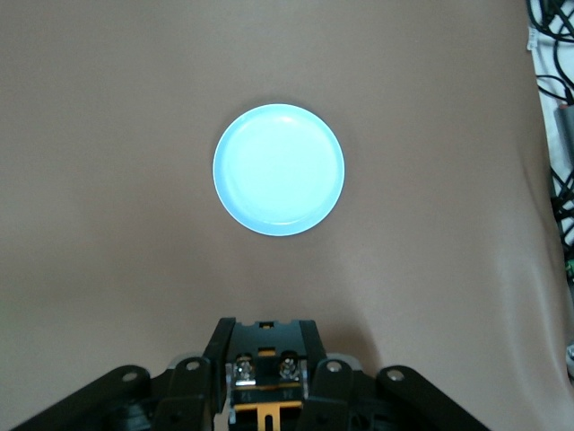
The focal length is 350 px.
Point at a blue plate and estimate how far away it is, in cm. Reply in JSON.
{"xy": [279, 169], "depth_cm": 50.4}
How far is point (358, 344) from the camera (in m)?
0.58
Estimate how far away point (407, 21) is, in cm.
46.5
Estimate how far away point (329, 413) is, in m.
0.09
